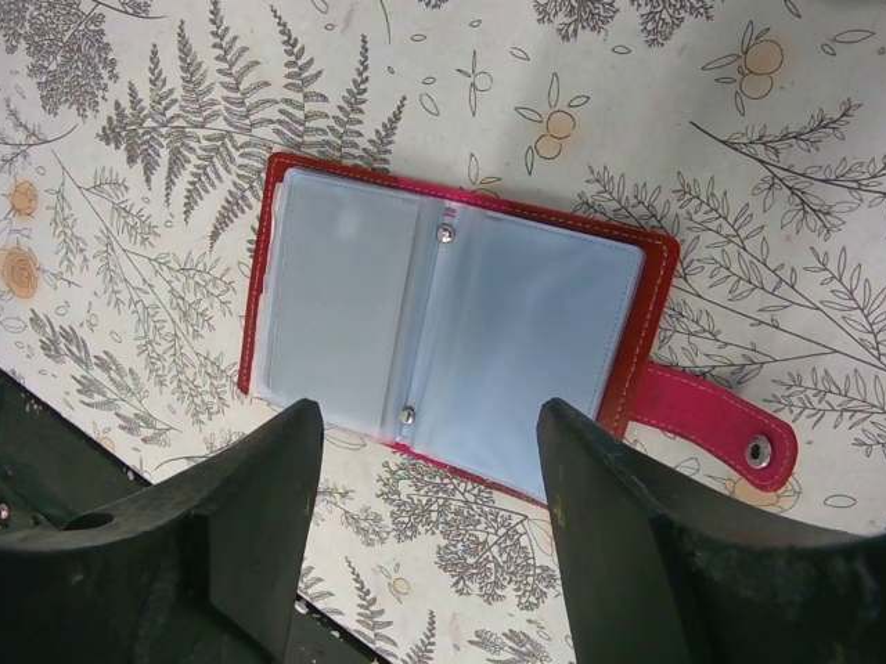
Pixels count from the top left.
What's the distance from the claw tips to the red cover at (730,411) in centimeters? Looks like 10.0 centimeters.
